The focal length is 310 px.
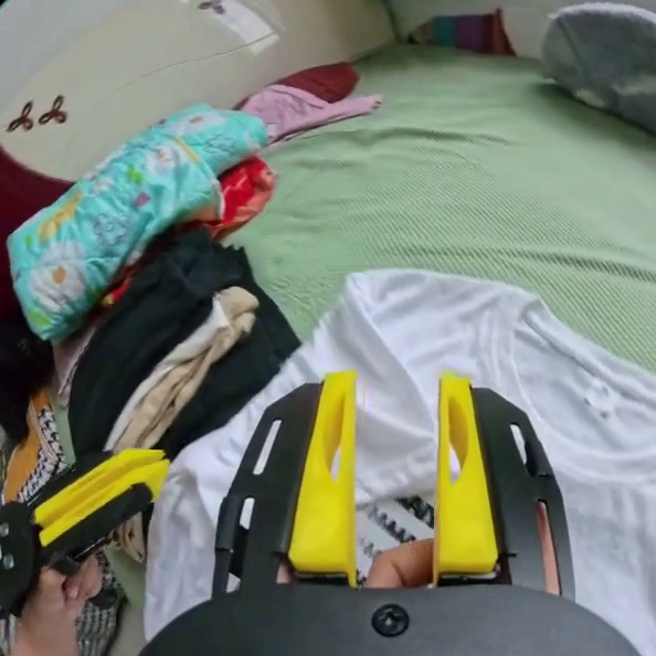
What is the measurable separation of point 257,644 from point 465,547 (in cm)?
4.7

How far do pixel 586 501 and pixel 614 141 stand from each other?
0.721 metres

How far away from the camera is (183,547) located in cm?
27.8

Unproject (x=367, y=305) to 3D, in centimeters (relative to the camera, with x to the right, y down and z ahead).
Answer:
(4.1, -2.5, 33.3)

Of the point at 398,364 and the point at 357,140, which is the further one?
the point at 357,140

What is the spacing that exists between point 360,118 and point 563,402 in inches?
31.30

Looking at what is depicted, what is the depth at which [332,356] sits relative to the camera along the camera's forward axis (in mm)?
313

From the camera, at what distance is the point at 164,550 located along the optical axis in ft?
0.927

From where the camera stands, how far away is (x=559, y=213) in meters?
0.335

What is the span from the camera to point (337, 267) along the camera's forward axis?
1.355 ft

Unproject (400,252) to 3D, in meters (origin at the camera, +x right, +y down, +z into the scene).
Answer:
(0.088, -0.098, 0.383)

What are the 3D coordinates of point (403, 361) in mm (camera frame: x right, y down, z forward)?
(73, 32, 290)

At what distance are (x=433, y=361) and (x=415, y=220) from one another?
225mm

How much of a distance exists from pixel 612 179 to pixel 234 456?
0.689 meters

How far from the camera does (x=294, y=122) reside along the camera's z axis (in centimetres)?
79.1

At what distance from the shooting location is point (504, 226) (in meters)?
0.349

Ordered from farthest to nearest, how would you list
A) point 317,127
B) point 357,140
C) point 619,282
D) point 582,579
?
point 317,127
point 357,140
point 619,282
point 582,579

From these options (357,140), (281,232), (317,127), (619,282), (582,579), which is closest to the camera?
(582,579)

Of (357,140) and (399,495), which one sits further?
(357,140)

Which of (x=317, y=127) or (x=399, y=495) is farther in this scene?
(x=317, y=127)

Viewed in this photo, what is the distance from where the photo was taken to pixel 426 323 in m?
0.306

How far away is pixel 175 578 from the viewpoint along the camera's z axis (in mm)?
276

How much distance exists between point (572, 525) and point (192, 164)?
0.762 meters
